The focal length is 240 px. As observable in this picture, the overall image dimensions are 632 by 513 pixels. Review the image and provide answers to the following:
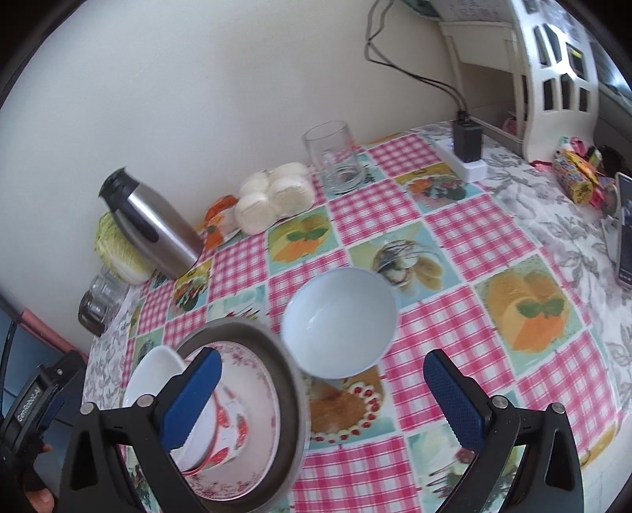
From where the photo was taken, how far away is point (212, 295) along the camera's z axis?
0.394m

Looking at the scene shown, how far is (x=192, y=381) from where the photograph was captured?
79mm

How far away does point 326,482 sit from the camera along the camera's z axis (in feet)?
0.582

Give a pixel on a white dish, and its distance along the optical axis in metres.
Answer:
(152, 375), 0.181 metres

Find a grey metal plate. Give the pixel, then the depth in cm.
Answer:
(277, 347), 22.1 cm

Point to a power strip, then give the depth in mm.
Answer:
(474, 172), 310 mm

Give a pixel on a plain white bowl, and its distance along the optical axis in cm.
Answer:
(340, 320), 25.3 cm

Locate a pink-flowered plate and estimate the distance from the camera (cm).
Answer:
(257,391), 22.2 cm

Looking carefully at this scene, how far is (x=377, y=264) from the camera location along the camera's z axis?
0.306 m

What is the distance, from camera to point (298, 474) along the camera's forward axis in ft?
0.464

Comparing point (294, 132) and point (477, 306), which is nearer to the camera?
point (477, 306)

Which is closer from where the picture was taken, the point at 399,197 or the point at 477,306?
the point at 477,306

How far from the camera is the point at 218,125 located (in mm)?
443

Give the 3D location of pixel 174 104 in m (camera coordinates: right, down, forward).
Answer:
(-0.332, -0.396, 0.370)

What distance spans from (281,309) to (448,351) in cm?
21.4

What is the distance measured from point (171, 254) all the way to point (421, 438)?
1.744 feet

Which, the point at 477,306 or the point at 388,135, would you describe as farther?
the point at 388,135

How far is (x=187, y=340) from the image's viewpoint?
277mm

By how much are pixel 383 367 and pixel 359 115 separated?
0.551 meters

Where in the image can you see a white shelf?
(553, 79)

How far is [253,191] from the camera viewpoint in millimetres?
405

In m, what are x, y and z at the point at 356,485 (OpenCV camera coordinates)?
(0.034, 0.197, 0.167)

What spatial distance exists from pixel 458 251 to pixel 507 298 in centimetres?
8.9
